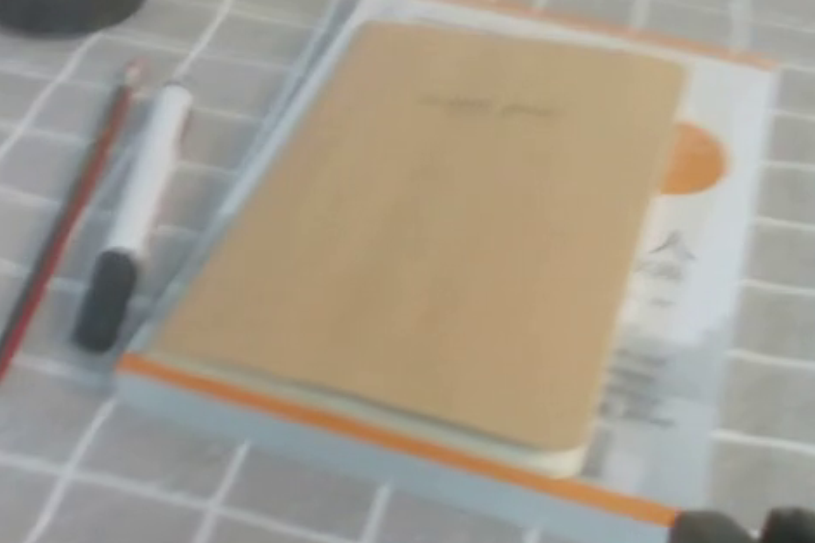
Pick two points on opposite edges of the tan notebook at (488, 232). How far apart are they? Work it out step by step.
Actual size ≈ 13.5 cm
Edges: (269, 170), (628, 272)
Size in pixels = √((628 - 269)² + (272 - 170)²) = 373 px
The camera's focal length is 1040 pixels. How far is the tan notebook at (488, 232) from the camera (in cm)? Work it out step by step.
Depth = focal length × actual size / size in pixels = 1040 × 13.5 / 373 = 37.6 cm
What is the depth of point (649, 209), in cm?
37.7
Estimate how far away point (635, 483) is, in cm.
31.3
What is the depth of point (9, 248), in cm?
39.2
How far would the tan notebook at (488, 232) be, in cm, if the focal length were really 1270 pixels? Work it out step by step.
Depth = focal length × actual size / size in pixels = 1270 × 13.5 / 373 = 46.0 cm
